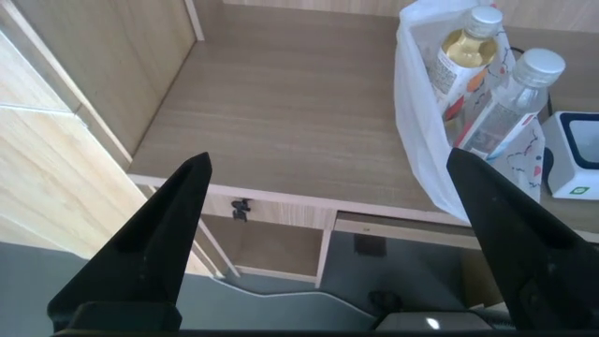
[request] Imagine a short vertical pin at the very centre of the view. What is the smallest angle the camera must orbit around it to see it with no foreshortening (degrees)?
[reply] 56°
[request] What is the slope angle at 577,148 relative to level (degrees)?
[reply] 7°
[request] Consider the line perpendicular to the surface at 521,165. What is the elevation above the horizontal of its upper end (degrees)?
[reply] 39°
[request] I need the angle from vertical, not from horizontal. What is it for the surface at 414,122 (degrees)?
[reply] 14°
